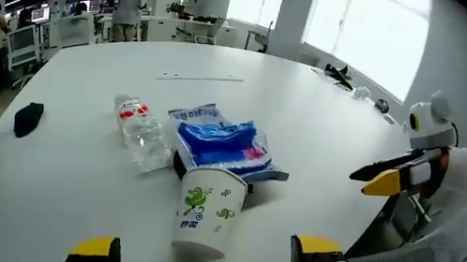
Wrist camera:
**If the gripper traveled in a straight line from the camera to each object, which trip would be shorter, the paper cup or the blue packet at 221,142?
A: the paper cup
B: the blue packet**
A

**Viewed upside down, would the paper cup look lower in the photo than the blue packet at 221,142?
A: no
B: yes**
A

